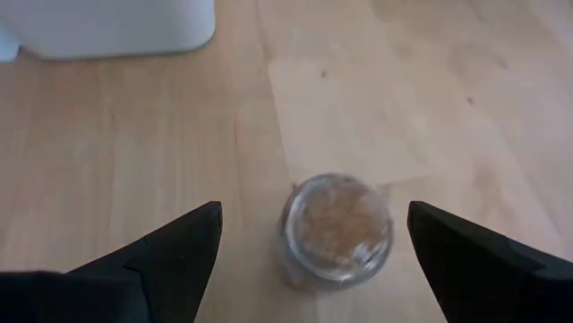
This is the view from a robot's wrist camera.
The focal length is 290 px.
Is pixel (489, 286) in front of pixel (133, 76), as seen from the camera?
yes
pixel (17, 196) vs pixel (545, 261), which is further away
pixel (17, 196)
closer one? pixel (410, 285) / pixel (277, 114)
pixel (410, 285)
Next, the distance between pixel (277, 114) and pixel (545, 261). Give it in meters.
0.144 meters
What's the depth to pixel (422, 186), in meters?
0.165 meters
